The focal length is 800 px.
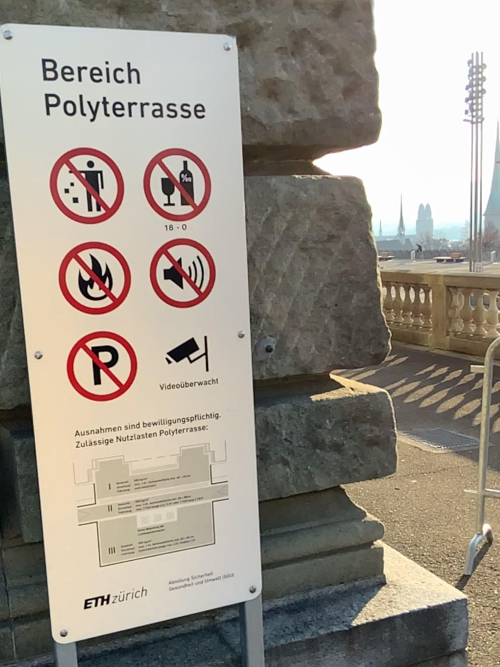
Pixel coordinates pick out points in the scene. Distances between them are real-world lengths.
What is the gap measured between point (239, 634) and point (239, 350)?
62cm

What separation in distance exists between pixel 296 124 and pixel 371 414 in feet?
2.26

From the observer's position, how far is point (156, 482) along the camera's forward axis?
1506 mm

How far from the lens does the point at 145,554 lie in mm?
1534

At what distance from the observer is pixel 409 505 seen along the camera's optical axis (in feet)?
14.5

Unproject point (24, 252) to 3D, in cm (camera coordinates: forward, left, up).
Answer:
(139, 39, 14)

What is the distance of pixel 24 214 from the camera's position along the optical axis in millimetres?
1392

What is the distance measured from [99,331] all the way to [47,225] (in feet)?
0.67

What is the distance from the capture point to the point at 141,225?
145 cm

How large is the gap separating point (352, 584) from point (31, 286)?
41.9 inches

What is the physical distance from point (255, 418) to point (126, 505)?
38cm

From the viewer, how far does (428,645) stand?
1864mm

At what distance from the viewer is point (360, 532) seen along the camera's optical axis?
191 cm

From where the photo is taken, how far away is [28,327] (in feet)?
4.59

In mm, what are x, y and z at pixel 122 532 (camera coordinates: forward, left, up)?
(1503, 242, -377)

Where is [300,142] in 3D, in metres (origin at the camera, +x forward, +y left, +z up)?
(1.86, -0.12, 0.44)

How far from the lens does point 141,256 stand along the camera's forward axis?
145cm
